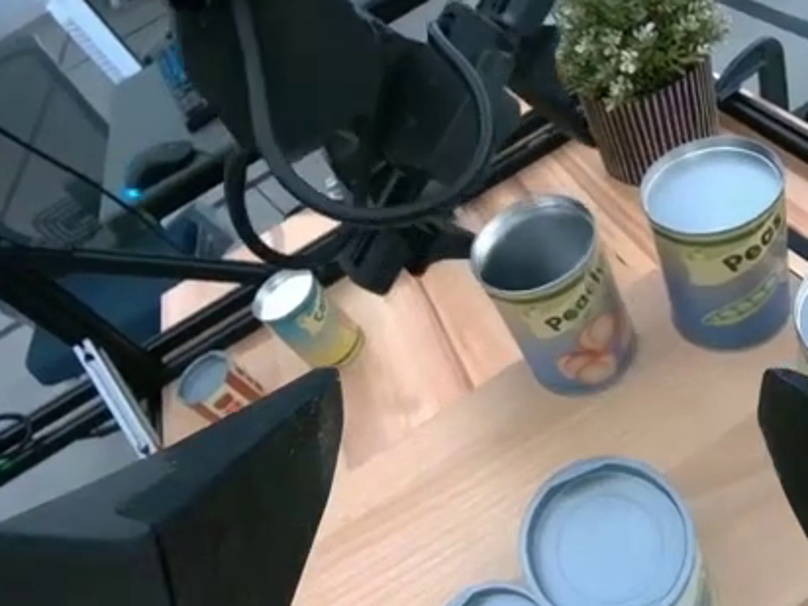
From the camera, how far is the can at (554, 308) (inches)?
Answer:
12.8 in.
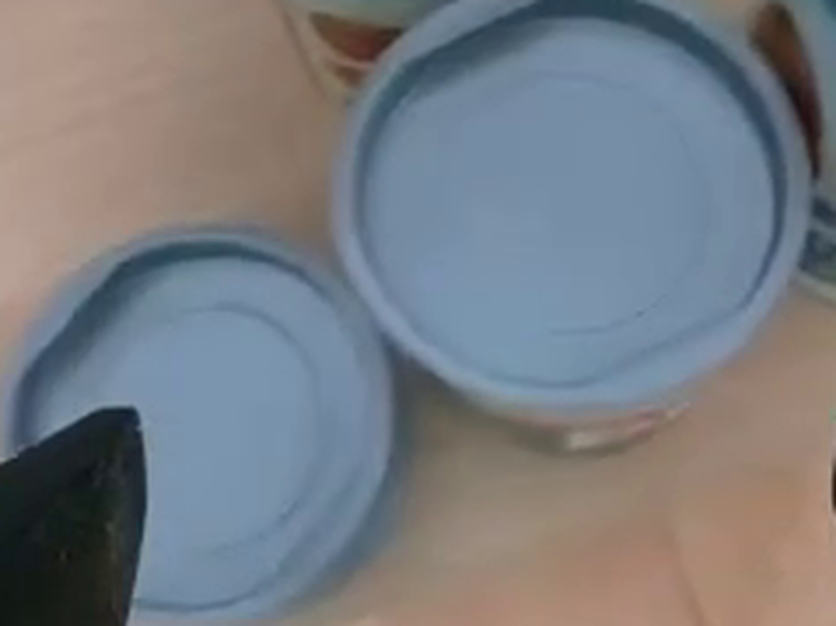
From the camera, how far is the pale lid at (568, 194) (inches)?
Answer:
6.3 in.
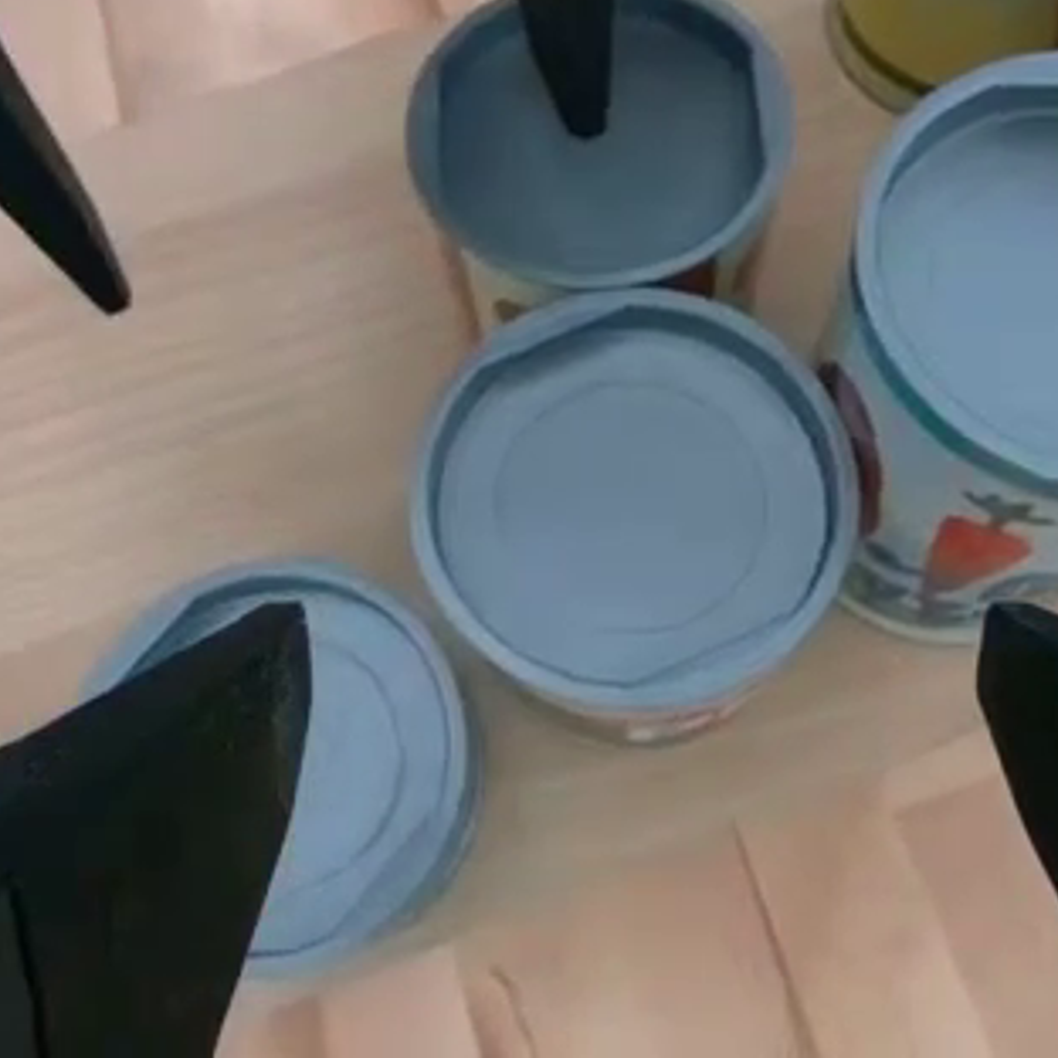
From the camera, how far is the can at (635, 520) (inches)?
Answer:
6.4 in.
